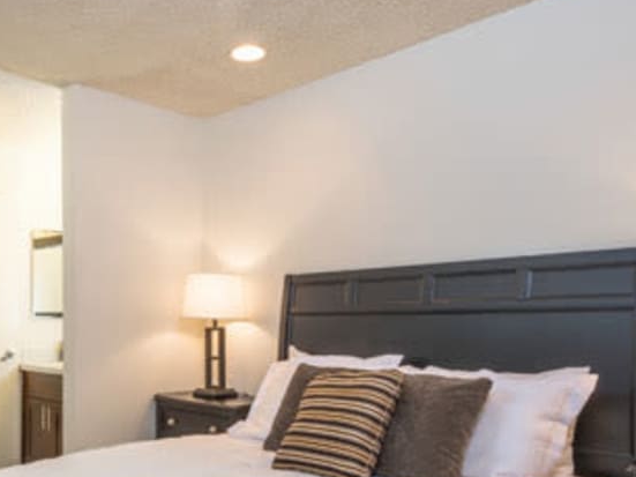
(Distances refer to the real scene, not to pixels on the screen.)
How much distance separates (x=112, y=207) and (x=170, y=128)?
2.27 feet

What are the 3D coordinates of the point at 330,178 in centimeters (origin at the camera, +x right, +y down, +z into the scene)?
(4, -30, 356)

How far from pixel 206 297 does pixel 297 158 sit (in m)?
0.92

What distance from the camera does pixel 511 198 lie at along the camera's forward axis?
9.74 feet

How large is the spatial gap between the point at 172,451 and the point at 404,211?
159 cm

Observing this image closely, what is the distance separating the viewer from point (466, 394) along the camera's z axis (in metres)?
2.27

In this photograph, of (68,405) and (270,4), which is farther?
(68,405)

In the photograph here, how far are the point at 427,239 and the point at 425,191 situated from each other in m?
0.23

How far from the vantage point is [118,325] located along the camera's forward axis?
11.7 feet

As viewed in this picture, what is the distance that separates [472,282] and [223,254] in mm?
1630

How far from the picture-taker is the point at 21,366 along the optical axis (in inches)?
176

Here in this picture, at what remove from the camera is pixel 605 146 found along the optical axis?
277cm

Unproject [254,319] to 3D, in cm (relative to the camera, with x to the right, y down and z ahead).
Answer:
(-39, 48, 380)

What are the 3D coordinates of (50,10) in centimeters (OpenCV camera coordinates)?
(-112, -94, 267)

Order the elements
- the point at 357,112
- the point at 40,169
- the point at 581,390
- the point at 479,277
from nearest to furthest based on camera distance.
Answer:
1. the point at 581,390
2. the point at 479,277
3. the point at 357,112
4. the point at 40,169

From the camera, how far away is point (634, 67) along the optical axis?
2739 millimetres

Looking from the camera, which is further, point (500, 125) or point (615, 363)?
point (500, 125)

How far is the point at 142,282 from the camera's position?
12.2 ft

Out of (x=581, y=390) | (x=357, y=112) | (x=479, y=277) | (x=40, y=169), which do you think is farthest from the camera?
(x=40, y=169)

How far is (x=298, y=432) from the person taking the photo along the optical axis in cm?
232

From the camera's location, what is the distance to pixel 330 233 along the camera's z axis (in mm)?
3528

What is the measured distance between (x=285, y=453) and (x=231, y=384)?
5.42 feet
